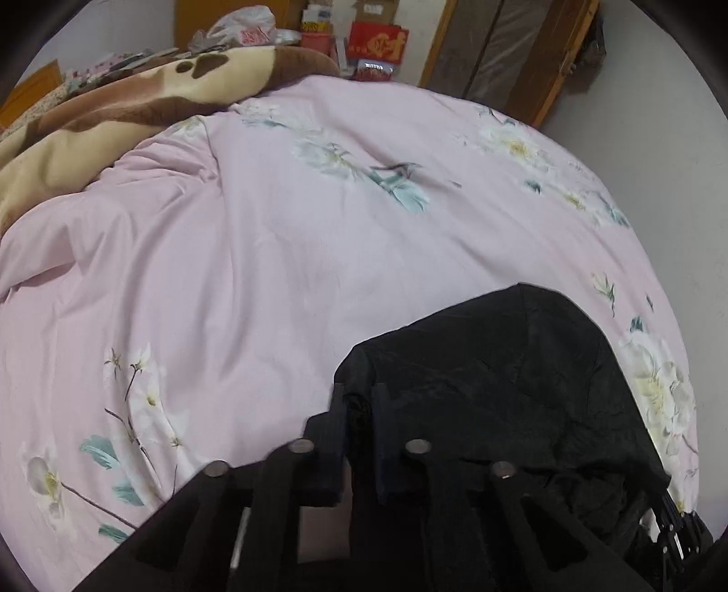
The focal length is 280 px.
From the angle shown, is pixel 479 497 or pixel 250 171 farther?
pixel 250 171

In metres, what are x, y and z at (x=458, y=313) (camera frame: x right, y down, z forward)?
(0.070, -0.003, 0.195)

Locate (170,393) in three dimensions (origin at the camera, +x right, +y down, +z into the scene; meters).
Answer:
(-0.136, 0.054, 0.160)

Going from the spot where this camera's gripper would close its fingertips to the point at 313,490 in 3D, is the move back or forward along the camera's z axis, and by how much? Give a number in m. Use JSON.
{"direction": "back", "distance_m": 0.064}

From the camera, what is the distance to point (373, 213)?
0.819ft

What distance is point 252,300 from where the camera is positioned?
0.662 feet

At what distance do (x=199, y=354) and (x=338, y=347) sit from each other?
0.103 meters

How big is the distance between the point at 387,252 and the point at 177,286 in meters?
0.179

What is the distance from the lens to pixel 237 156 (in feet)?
0.797

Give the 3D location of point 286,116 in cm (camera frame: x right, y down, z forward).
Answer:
(-11.2, -29.7, 32.8)

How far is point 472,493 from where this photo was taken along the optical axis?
6.3cm

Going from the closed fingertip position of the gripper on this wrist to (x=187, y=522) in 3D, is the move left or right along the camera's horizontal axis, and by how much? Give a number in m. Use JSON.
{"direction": "left", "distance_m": 0.045}

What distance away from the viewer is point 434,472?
0.066 m

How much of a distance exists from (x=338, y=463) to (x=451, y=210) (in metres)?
0.278

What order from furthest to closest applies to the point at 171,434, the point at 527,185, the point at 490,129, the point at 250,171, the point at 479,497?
the point at 490,129 → the point at 527,185 → the point at 250,171 → the point at 171,434 → the point at 479,497

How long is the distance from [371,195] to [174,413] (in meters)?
0.259

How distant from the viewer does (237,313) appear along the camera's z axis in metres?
0.197

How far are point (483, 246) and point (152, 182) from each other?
395 mm

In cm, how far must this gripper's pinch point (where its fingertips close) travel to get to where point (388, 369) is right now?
4.1

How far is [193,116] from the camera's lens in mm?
302

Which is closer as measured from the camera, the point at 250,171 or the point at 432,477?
the point at 432,477

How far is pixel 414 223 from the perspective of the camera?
0.848ft

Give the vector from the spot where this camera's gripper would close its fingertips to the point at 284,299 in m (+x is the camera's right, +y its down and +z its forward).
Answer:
(-0.058, -0.048, 0.074)

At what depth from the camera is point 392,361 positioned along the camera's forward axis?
17.1 centimetres

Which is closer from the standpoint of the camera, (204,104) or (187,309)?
(187,309)

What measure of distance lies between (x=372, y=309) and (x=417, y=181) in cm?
18.1

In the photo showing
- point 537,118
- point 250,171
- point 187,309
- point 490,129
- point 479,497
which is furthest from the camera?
point 537,118
